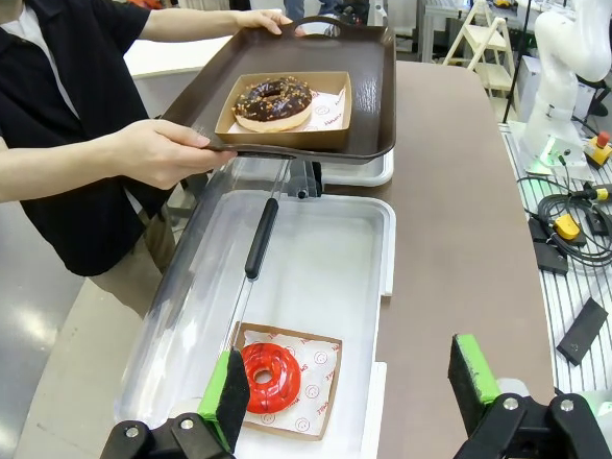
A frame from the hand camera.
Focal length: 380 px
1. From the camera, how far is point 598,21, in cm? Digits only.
53.5
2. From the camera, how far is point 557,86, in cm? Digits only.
72.9
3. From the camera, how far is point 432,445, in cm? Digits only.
38.8
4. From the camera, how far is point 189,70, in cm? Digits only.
115.8
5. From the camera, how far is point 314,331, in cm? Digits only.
50.0
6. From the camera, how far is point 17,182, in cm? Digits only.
36.2
